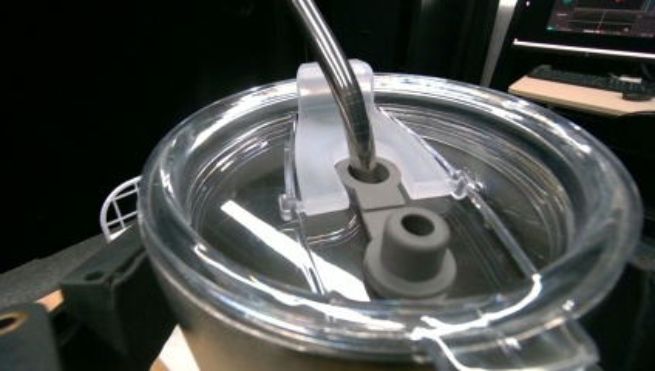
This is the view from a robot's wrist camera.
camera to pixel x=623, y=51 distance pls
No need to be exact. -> About 1.33 m.
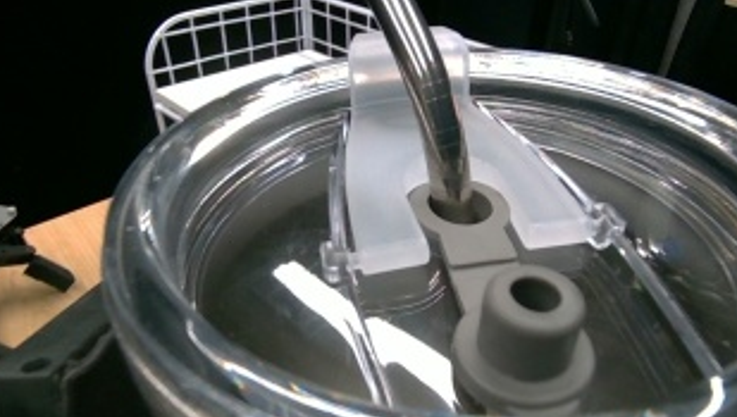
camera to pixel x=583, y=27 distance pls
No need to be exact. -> About 1.62 m.
